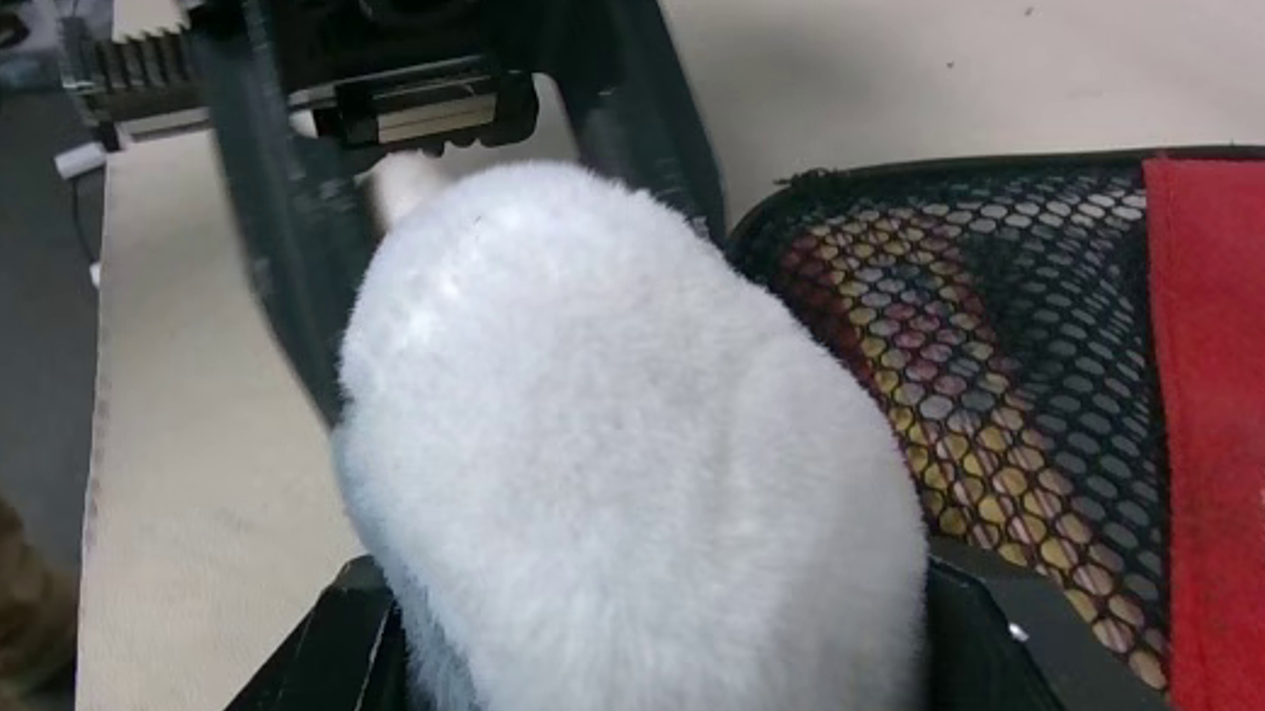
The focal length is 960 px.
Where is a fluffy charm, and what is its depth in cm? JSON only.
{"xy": [637, 515], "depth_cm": 6.6}
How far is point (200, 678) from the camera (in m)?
0.145
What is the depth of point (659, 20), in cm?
11.3
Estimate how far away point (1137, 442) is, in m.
0.122
